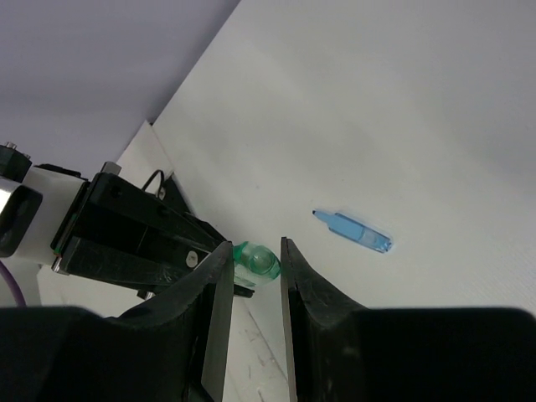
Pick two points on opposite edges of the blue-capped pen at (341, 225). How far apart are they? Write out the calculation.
Real size ≈ 11.5 cm
Opposite edges: (313, 211), (389, 249)
Apparent size = √((389 - 313)² + (249 - 211)²) = 85 px
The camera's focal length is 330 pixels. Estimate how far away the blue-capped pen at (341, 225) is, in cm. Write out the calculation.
Distance from the camera = focal length · real size / apparent size = 330 · 11.5 / 85 = 44.6 cm
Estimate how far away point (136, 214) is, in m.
0.220
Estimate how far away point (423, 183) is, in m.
0.395
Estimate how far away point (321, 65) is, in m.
0.509
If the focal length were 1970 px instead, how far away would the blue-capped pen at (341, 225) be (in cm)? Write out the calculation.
Distance from the camera = focal length · real size / apparent size = 1970 · 11.5 / 85 = 266.5 cm
